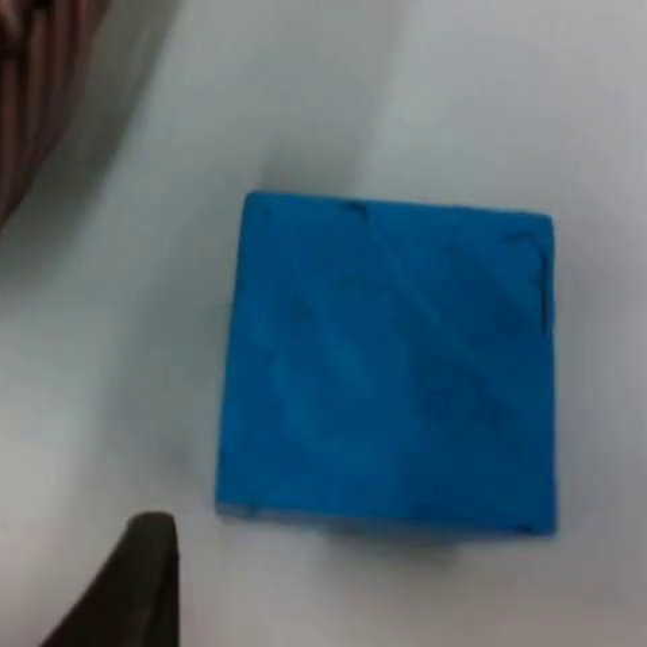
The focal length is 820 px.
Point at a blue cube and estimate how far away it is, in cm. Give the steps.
Position in the image: (391, 389)
Edges: (228, 352), (553, 377)
Apparent size = √((553 - 228)² + (377 - 352)²) = 326 px
Real size ≈ 4.7 cm
Depth = focal length · real size / apparent size = 820 · 4.7 / 326 = 11.8 cm
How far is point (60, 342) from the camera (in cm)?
17.3
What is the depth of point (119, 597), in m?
0.09
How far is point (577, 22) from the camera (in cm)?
19.3
